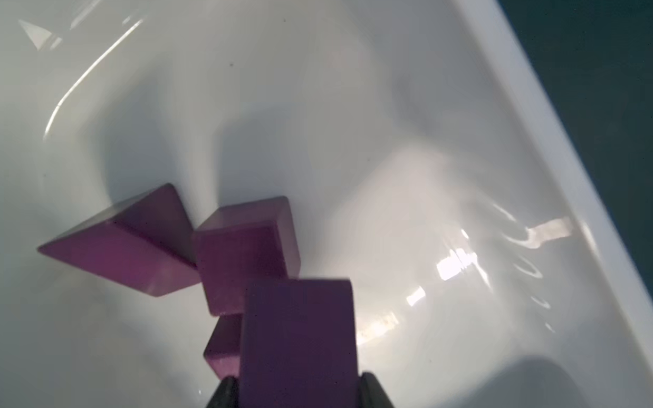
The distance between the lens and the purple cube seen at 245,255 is 11 cm.
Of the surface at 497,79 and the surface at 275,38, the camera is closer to the surface at 497,79.
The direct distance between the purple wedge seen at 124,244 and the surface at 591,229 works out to 12 cm.
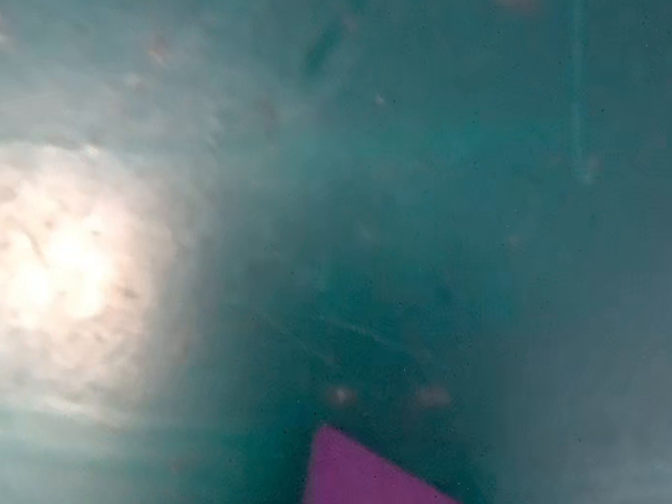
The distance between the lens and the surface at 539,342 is 9 cm.
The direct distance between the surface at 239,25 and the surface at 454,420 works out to 6 cm.
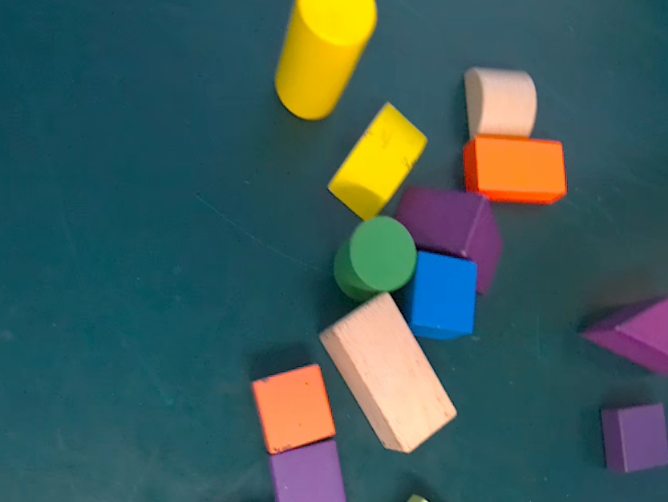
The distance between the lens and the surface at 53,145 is 24 cm.
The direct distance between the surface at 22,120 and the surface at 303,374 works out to 15 cm.
